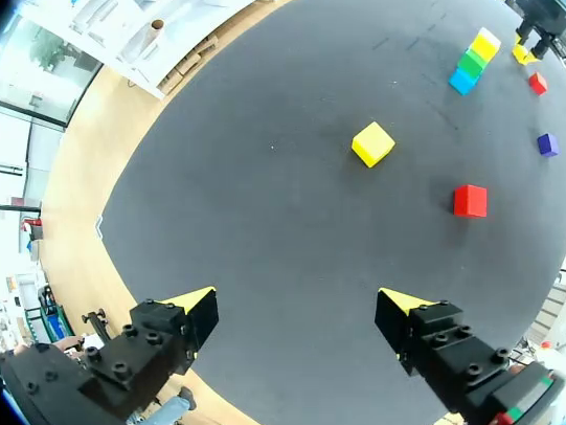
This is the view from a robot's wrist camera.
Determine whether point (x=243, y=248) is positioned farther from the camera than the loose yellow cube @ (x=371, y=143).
yes
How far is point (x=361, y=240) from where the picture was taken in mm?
217
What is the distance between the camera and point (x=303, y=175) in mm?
234
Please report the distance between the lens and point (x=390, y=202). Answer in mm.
212
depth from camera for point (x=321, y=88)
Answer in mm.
233
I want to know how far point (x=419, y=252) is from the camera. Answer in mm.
202
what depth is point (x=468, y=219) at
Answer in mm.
188
